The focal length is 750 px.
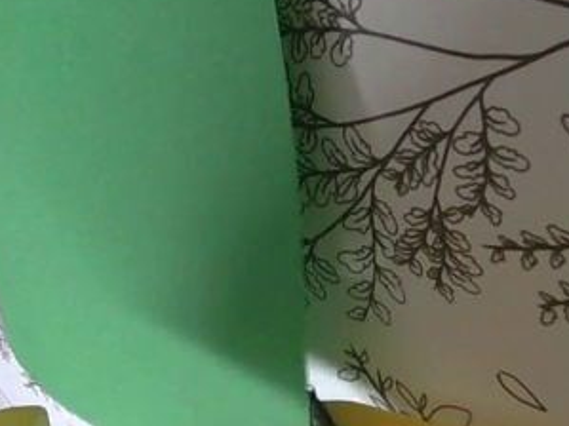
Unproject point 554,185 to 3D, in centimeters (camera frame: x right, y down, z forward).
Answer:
(2.5, -0.3, 7.5)

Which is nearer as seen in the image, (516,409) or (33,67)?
(516,409)

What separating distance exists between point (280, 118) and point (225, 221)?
0.066 feet

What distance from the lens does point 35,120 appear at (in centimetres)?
12.3

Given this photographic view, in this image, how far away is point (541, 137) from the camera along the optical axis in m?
0.073

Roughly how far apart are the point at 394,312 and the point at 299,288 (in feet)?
0.044

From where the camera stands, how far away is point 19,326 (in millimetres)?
164

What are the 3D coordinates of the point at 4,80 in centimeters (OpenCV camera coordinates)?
(-4.9, -2.3, 12.4)

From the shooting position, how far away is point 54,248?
0.137m

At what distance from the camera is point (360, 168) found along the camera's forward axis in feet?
0.289

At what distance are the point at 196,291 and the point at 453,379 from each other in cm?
4.0

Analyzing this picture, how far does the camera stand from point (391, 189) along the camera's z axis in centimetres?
8.7

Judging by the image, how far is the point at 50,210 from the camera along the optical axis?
0.433 feet

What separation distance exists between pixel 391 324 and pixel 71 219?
61 mm

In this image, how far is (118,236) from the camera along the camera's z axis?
12.1cm

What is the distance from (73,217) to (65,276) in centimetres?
1.7

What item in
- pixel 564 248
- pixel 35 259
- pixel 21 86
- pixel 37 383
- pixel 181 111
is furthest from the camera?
pixel 37 383

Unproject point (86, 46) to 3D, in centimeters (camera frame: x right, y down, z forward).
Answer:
(-2.9, -2.5, 10.6)

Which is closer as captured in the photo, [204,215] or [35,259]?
[204,215]

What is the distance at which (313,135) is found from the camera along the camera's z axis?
0.091 metres

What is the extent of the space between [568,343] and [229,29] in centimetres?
5.0

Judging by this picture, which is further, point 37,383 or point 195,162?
point 37,383

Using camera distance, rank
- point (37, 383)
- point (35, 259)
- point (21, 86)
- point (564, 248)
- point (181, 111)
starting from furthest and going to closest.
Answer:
1. point (37, 383)
2. point (35, 259)
3. point (21, 86)
4. point (181, 111)
5. point (564, 248)
